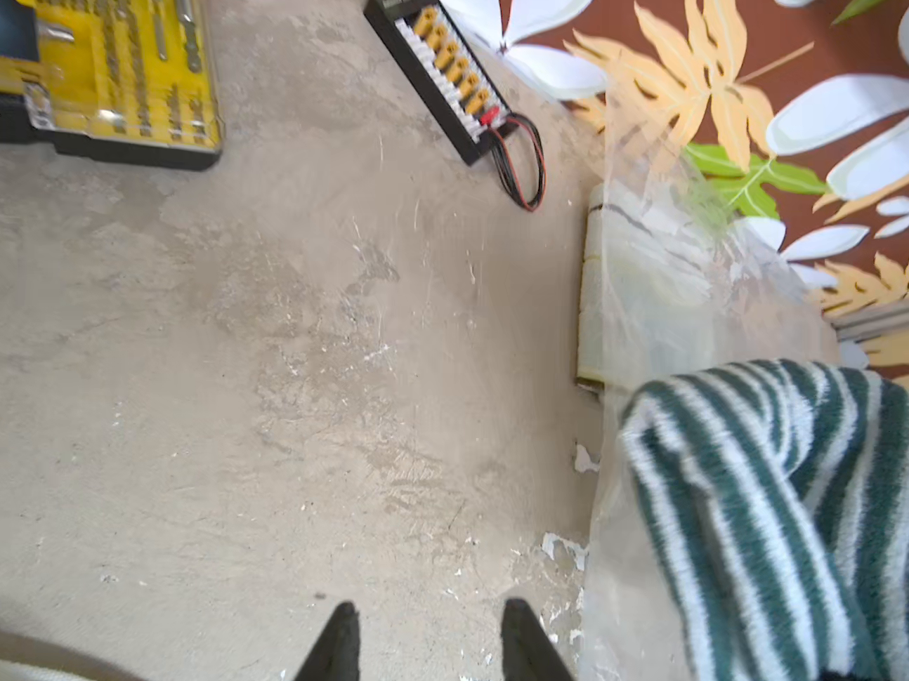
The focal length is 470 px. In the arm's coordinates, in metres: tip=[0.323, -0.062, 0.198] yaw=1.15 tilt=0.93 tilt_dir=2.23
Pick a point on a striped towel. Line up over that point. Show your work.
Striped towel: at (847, 518)
Going straight down, the gripper lands at: (246, 566)
Gap right in the picture ≈ 0.196 m
Gap up in the picture ≈ 0.021 m
Picture right, in the arm's axes = (cos(yaw), sin(yaw)) = (cos(1.15), sin(1.15)) = (0.408, 0.913)
Picture up, in the arm's axes = (-sin(yaw), cos(yaw)) = (-0.913, 0.408)
Move = gap right × picture right + gap up × picture up = 0.196 × (0.408, 0.913) + 0.021 × (-0.913, 0.408) = (0.061, 0.188) m
New position = tip + move = (0.323, -0.062) + (0.061, 0.188) = (0.384, 0.126) m
Length of the move = √(0.061² + 0.188²) = 0.198 m
Lined up already (within 0.02 m)? 0.198 ≥ 0.02, so no
